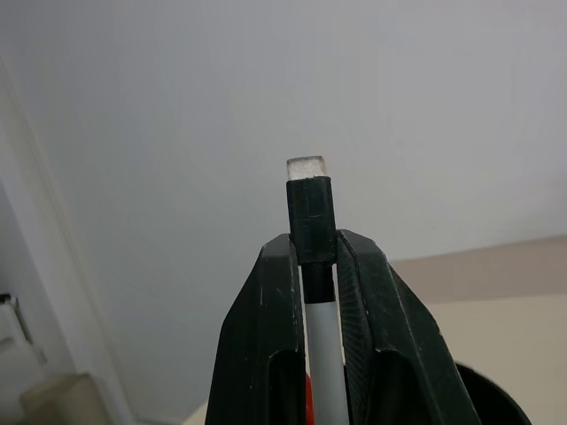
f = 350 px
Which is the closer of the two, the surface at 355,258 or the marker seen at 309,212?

the surface at 355,258

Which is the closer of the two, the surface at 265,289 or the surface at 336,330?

the surface at 265,289

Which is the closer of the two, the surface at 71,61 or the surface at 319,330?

the surface at 319,330

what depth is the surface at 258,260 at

0.084 metres

